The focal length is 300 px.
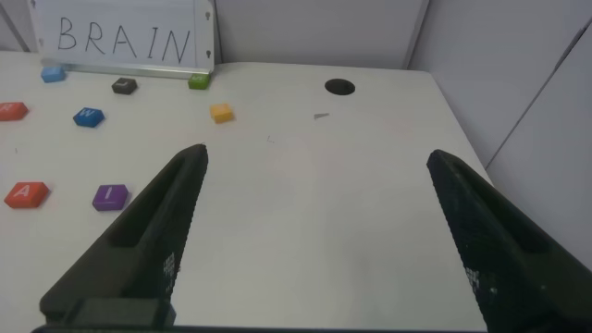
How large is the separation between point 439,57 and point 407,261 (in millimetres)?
461

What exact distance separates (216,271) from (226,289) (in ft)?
0.077

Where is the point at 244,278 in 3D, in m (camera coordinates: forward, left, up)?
(0.314, 0.051, -0.114)

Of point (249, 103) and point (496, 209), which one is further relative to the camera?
point (249, 103)

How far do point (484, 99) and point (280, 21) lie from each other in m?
0.401

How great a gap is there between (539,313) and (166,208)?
0.322 feet

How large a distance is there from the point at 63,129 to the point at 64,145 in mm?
42

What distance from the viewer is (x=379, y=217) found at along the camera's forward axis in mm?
375

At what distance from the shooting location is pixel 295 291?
0.307 m

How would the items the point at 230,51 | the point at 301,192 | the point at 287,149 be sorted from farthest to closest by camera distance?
1. the point at 230,51
2. the point at 287,149
3. the point at 301,192

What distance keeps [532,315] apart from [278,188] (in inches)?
13.34

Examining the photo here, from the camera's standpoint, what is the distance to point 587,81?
319mm

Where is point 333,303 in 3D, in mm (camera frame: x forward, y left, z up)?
(300, -40, -134)

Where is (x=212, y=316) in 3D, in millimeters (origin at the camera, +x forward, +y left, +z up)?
(286, 78, -141)

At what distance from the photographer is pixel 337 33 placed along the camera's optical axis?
624 mm

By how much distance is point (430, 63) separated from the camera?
63.9 cm

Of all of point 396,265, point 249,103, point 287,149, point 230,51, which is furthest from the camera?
point 230,51

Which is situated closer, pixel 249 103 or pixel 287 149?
pixel 287 149

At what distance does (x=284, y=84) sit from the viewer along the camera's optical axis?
580 millimetres

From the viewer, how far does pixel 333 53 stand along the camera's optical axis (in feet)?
2.136

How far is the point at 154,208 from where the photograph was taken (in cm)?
8.9

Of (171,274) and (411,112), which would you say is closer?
(171,274)

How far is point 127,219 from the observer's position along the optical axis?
84 millimetres
